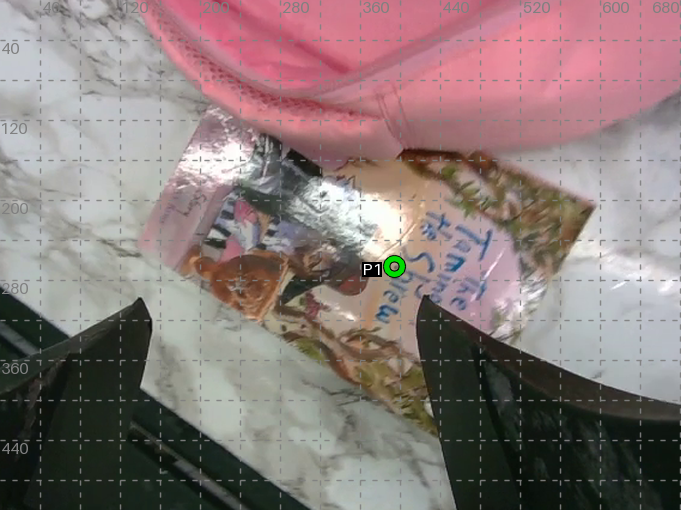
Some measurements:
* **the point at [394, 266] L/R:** Right
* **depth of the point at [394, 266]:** 23.1 cm
